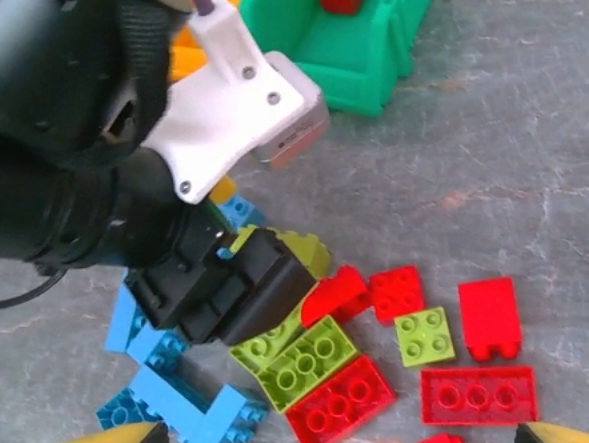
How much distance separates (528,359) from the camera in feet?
0.99

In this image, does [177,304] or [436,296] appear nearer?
[177,304]

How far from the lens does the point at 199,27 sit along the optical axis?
22.0 cm

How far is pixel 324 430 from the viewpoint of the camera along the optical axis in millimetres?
309

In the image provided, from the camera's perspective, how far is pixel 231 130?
0.773 ft

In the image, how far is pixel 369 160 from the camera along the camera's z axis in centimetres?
40.1

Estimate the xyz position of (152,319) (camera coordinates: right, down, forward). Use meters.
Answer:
(-0.067, 0.047, 0.252)

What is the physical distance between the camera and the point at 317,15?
0.48 meters

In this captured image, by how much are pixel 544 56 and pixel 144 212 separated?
0.32m

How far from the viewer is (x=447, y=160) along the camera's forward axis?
1.234 ft

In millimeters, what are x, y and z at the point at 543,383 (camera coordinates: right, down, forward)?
(147, 96, 292)

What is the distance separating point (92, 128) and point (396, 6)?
0.847 ft

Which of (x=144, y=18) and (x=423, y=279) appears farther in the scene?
(x=423, y=279)

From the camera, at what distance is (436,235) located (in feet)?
1.17

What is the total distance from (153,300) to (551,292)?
0.23 meters

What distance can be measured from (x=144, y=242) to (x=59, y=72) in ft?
0.31

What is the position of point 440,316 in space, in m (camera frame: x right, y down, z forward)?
(0.090, 0.059, 0.313)

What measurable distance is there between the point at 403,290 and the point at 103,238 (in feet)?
0.62

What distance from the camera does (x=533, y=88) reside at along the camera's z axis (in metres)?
0.37

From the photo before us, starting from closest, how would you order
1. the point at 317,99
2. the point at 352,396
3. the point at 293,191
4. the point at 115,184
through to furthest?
the point at 115,184 < the point at 317,99 < the point at 352,396 < the point at 293,191

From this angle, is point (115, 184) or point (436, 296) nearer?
point (115, 184)

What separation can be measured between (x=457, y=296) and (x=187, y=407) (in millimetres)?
192

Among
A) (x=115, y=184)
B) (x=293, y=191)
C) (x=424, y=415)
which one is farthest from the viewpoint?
(x=293, y=191)
